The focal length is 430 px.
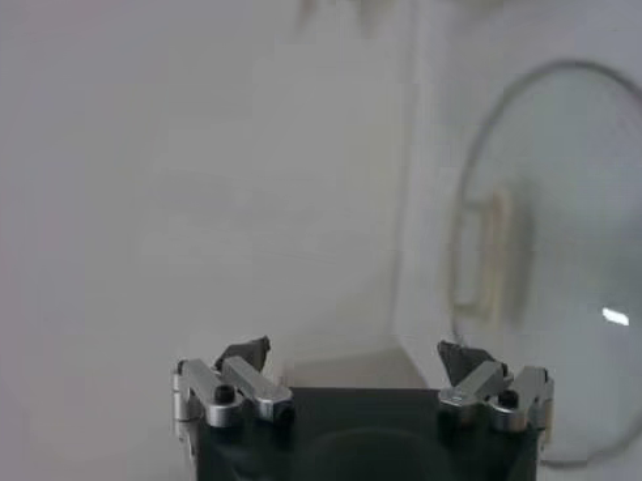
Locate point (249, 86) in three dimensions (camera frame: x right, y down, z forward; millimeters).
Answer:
(-111, -239, 675)

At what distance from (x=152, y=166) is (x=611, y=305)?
2.083 ft

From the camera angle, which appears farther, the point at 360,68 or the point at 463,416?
the point at 360,68

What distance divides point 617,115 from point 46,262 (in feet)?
2.52

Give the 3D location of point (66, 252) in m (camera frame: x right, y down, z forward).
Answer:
(-0.405, 0.020, 0.695)

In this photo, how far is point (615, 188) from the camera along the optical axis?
25.6 centimetres

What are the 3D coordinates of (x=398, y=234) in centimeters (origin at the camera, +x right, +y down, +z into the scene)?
(13.0, -1.0, 71.7)

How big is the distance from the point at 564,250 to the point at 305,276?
470 mm

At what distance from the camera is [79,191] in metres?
0.68

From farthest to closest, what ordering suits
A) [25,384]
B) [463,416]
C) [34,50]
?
1. [25,384]
2. [34,50]
3. [463,416]

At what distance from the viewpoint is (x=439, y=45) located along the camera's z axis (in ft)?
1.79

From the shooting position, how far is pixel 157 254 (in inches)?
27.69

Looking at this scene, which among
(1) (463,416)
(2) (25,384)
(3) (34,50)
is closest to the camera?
(1) (463,416)

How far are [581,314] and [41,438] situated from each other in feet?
2.75

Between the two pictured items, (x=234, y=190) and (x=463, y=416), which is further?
(x=234, y=190)

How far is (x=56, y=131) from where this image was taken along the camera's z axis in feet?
2.19

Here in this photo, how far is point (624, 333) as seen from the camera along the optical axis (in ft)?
0.81

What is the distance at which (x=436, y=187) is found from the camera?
0.55 metres

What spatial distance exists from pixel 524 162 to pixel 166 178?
53.3 centimetres

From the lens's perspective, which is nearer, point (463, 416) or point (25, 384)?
point (463, 416)

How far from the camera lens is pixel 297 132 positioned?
68.9 centimetres

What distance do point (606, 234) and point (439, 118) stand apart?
0.32 meters

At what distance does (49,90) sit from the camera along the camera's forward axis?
0.66m
